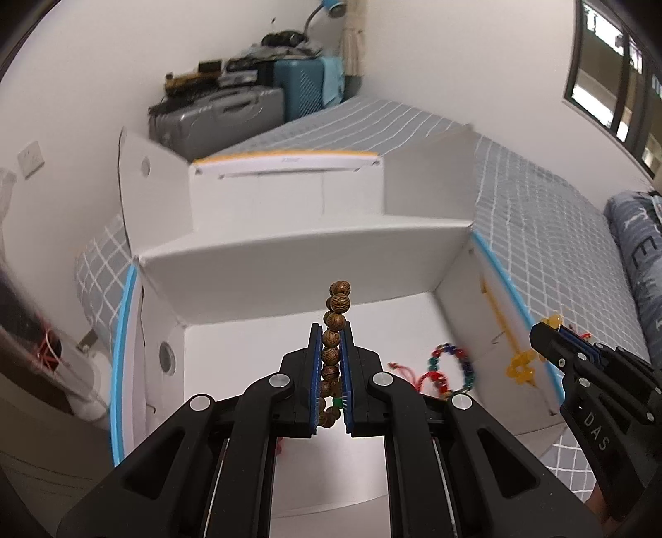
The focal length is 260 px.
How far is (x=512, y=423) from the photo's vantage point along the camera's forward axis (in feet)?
0.599

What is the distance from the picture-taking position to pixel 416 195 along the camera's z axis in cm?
35.1

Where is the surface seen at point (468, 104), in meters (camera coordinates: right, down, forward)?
(0.631, -0.758, 0.844)

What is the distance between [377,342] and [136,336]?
243 millimetres

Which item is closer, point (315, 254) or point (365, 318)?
point (315, 254)

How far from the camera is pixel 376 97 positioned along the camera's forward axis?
1055 mm

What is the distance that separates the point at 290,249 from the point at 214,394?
0.549 ft

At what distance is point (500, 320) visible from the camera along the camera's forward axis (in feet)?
0.693

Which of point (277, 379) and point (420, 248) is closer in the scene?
point (277, 379)

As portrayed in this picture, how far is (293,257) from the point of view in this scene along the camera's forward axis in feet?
0.716

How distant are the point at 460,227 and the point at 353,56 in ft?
3.619

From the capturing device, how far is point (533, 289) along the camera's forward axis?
1.228ft

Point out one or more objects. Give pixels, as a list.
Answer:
- wooden bracelet [337,306]

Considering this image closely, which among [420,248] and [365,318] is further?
[365,318]

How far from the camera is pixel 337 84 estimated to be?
0.931 m

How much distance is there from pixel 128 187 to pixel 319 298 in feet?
0.745

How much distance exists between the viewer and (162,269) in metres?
0.186

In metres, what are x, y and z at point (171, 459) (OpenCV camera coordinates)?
(-0.041, 0.049, 0.042)
